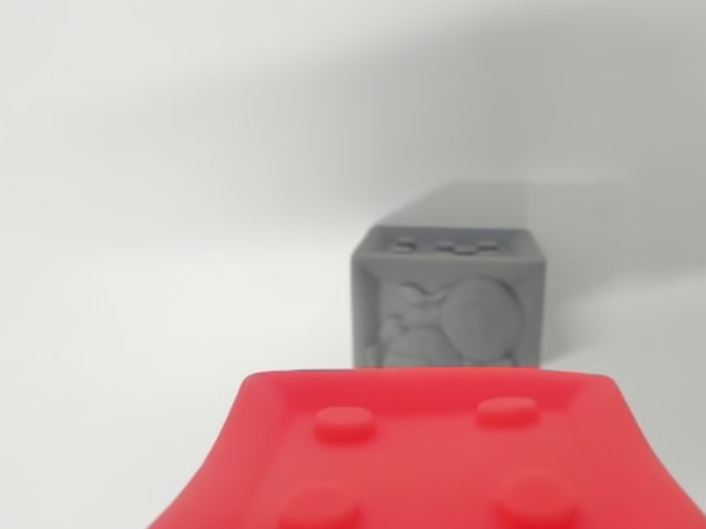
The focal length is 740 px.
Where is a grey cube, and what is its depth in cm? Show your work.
Position in the image: (445, 295)
Opposite edges: (352, 295), (543, 295)
Apparent span = 543 − 352 = 191 px
Actual span ≈ 5.3 cm
Depth = focal length × actual span ÷ apparent span = 740 × 5.3 ÷ 191 = 20.5 cm
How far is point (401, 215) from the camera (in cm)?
24.9
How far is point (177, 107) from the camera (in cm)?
24.0
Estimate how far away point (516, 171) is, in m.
0.244
